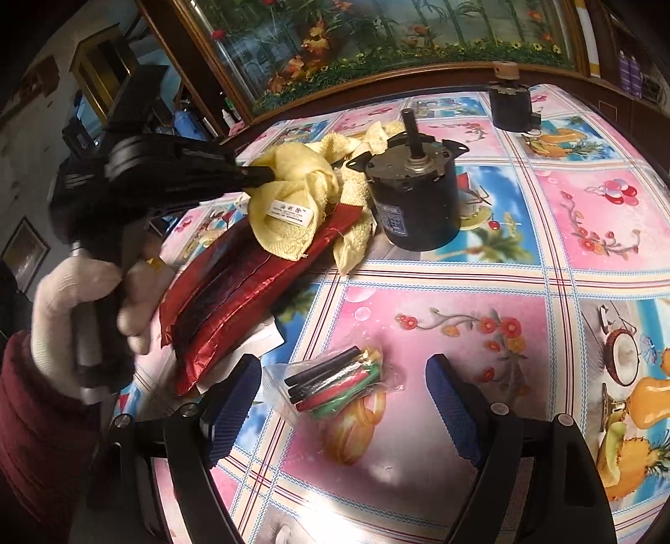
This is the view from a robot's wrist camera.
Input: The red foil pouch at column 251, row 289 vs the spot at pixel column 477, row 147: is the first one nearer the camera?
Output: Yes.
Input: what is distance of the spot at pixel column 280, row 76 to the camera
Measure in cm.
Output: The spot at pixel column 280, row 76 sits about 99 centimeters away.
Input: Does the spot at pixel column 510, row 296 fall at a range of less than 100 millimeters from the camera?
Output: No.
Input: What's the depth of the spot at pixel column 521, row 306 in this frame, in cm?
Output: The depth is 12 centimeters.
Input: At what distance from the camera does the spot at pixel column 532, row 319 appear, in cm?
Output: Somewhere near 11 centimeters.
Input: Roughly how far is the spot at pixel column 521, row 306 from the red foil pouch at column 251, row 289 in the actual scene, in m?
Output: ~0.16 meters
